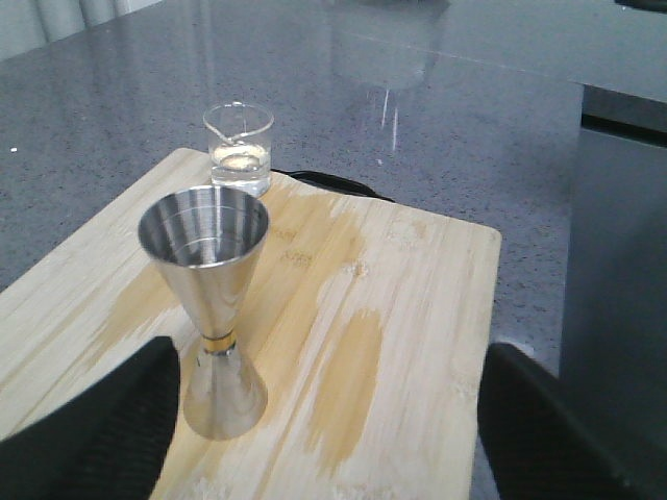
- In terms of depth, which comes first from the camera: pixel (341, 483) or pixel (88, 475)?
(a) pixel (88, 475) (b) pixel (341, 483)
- a
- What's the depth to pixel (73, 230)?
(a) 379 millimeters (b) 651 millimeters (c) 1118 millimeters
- a
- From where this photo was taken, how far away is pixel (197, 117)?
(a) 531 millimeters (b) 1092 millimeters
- a
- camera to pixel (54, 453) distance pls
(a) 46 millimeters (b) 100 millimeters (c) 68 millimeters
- c
